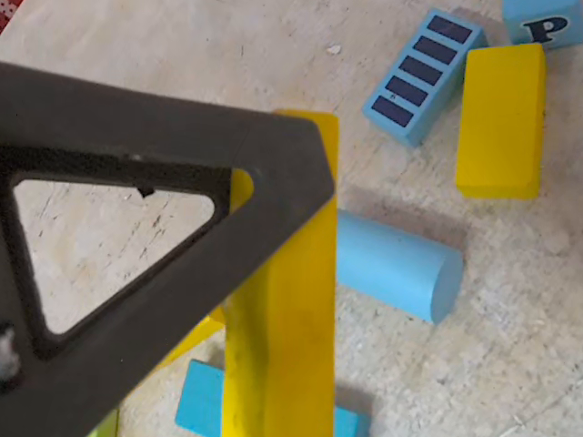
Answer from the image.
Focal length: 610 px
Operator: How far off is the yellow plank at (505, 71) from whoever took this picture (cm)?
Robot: roughly 26.1 cm
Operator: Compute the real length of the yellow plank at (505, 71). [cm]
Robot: roughly 6.3 cm
